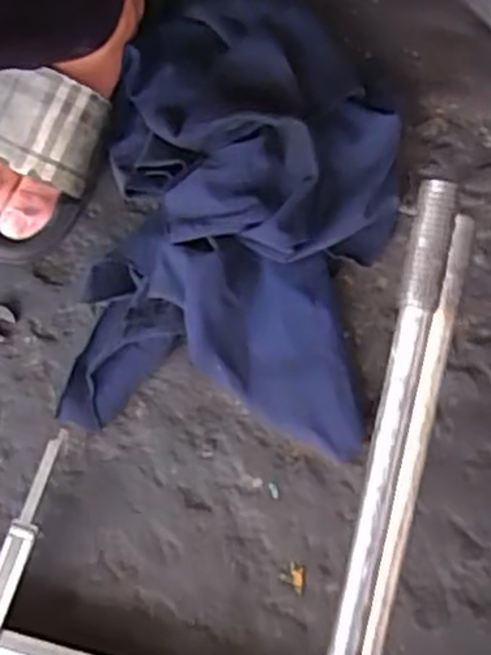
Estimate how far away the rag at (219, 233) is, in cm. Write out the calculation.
Edge pixels: (278, 0), (219, 383)
True size ≈ 27.5 cm
Size in the image = √((278 - 219)² + (383 - 0)²) = 388 px
Focal length ≈ 830 px
Depth = focal length · true size / size in the image = 830 · 27.5 / 388 = 58.8 cm
